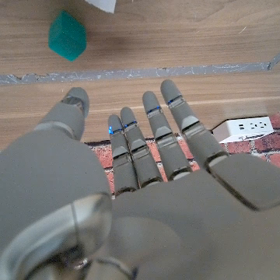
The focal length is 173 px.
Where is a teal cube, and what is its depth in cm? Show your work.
Pixel: (68, 36)
Edge pixels: (55, 52), (79, 22)
Apparent span = √((79 - 55)² + (52 - 22)²) = 38 px
Actual span ≈ 3.5 cm
Depth = focal length · actual span / apparent span = 173 · 3.5 / 38 = 15.9 cm
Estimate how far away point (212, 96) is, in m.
0.345
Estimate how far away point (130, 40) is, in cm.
19.5
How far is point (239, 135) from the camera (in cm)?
46.7
